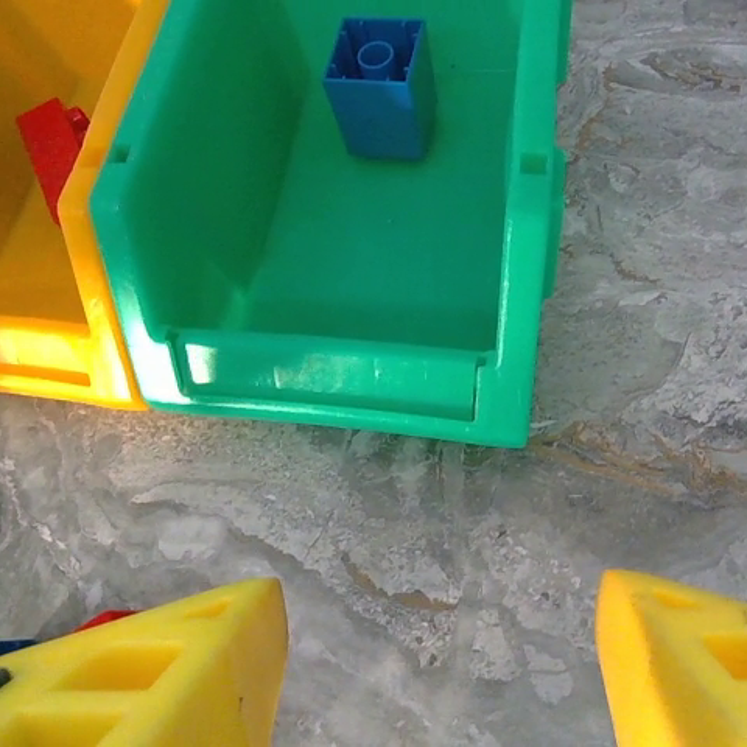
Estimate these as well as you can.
Operator: How far vertically does the green bin near (519,234) sit from the gripper's forward line, in the gripper's own frame? Give it in centimetres. Number only. Use signs: + is up.
Robot: 4.1
Operator: What's the sideways correction so the jaws line up with the green bin near (519,234)? Give it in centimetres. Number only. Use signs: + is right.
Robot: 1.9
Operator: How far does the hand need to go straight ahead to be even with the green bin near (519,234)? Give it in centimetres. Number only.
Robot: 7.3
